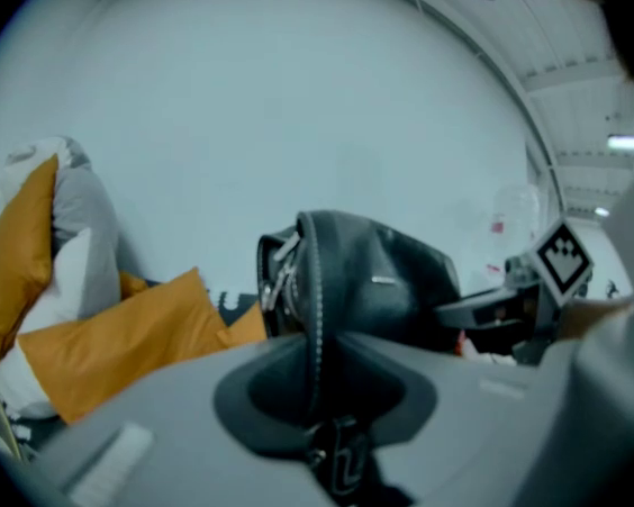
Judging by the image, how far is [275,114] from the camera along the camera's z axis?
18.23 inches

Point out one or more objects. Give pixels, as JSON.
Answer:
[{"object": "bag", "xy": [379, 282]}]

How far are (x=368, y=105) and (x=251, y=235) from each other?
0.66m

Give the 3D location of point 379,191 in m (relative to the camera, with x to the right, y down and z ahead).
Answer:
(0.238, -0.236, 0.601)

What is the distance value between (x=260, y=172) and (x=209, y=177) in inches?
6.59

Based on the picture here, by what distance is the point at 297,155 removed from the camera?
0.51 m

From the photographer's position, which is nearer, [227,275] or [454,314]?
[454,314]

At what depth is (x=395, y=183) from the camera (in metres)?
0.61

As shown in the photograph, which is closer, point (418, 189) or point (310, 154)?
point (310, 154)

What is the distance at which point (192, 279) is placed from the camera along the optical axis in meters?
0.45

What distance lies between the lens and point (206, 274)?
53.6 cm

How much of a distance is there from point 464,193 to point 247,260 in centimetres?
109.3

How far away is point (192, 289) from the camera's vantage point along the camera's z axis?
16.79 inches

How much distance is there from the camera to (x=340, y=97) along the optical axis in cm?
48.6

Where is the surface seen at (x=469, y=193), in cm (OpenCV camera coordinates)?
(83.8, -32.6, 71.3)

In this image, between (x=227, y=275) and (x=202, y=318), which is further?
(x=227, y=275)

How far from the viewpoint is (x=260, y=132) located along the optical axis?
18.42 inches

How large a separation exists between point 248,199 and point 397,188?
0.56m
